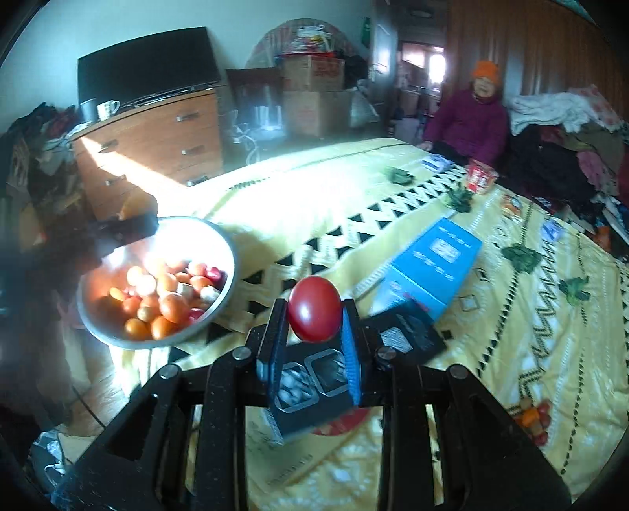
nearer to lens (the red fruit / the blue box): the red fruit
